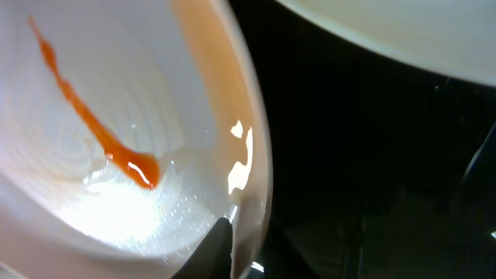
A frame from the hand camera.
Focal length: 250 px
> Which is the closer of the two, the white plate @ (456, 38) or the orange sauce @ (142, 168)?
The white plate is closer to the camera.
